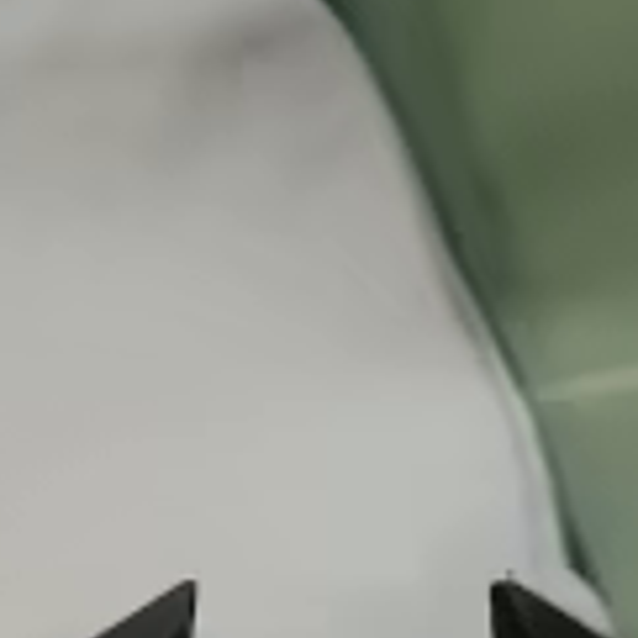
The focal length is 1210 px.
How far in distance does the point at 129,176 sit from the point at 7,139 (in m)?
0.030

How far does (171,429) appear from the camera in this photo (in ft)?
0.862

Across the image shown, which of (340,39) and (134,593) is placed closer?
(340,39)

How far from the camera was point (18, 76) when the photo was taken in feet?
0.793

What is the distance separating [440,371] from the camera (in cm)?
22.2

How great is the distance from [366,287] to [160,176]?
0.047 meters

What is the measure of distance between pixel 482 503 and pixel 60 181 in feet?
0.350

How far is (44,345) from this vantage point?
27.1cm

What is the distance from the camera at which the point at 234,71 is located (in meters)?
0.216

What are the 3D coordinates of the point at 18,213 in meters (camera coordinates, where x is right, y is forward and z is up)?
(-0.064, 0.258, 0.022)

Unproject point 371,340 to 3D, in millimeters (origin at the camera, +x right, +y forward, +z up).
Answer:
(10, 226, -4)

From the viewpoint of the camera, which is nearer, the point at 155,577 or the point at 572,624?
the point at 572,624

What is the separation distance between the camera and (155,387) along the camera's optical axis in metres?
0.260

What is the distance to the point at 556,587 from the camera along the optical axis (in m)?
0.229

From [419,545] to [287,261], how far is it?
0.210 feet

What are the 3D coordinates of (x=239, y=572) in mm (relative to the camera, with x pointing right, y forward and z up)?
(-18, 272, -57)

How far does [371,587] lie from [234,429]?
4.4 cm

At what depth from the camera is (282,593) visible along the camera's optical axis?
0.268m

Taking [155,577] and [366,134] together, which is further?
[155,577]

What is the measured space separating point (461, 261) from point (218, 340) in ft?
0.194

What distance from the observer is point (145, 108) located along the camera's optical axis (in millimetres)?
230
